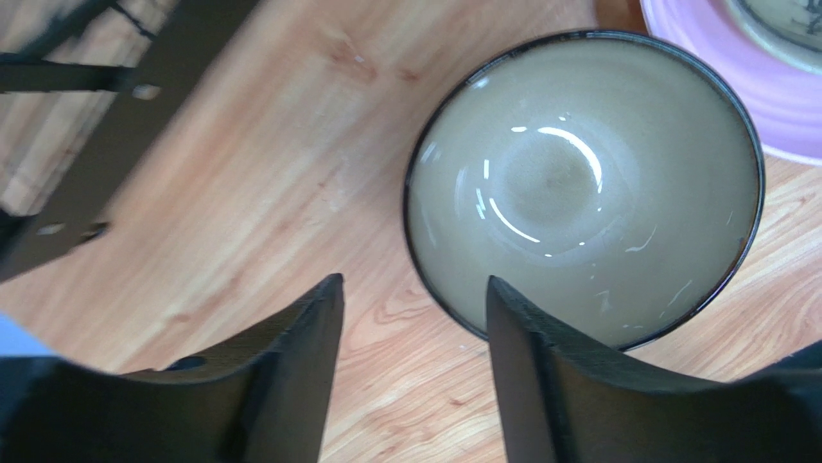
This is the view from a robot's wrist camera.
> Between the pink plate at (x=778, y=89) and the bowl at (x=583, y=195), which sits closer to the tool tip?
the bowl
